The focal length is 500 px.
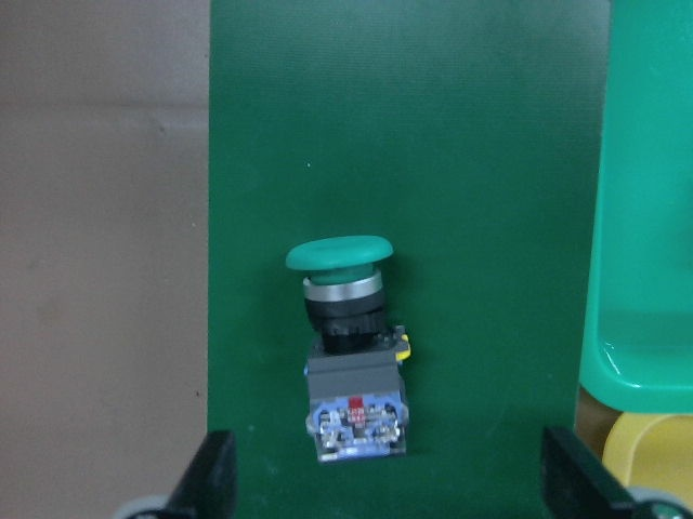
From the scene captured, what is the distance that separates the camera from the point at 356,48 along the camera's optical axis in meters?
0.18

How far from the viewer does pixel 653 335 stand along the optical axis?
0.844 feet

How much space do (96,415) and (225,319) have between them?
14.7 centimetres

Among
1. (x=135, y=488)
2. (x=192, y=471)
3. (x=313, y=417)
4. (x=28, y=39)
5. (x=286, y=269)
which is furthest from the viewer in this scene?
(x=135, y=488)

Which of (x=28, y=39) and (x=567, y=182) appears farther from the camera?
(x=28, y=39)

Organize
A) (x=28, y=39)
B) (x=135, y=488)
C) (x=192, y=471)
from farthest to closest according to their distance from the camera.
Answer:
(x=135, y=488) → (x=28, y=39) → (x=192, y=471)

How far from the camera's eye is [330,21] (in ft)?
0.59

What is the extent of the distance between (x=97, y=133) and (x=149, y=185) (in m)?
0.04

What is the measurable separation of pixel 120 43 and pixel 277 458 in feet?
0.72

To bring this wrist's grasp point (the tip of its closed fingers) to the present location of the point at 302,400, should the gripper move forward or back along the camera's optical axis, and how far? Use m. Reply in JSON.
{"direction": "forward", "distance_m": 0.041}

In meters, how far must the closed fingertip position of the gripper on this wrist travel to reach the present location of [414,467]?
0.05

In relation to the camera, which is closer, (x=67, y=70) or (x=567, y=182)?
(x=567, y=182)

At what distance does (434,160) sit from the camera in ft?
0.61

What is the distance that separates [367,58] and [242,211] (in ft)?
0.24

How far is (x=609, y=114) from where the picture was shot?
0.25 metres

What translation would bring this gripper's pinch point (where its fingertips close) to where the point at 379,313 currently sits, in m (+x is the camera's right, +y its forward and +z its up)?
(-0.001, 0.021, 0.040)

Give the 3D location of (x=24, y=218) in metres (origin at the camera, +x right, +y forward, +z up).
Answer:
(-0.181, 0.274, 0.021)

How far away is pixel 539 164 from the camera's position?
18.4 cm

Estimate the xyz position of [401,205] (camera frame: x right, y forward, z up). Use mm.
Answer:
(18, 189, 19)

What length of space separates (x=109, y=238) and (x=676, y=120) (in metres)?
0.30

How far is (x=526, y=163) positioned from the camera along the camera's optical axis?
185mm

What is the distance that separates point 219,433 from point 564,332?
13.1cm

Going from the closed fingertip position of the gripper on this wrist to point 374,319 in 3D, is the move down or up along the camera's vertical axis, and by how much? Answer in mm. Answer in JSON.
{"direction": "up", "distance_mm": 37}

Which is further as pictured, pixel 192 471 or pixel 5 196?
pixel 5 196

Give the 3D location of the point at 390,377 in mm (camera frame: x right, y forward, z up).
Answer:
(13, 172, -42)

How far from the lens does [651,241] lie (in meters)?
0.25

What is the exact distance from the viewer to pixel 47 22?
0.855 ft
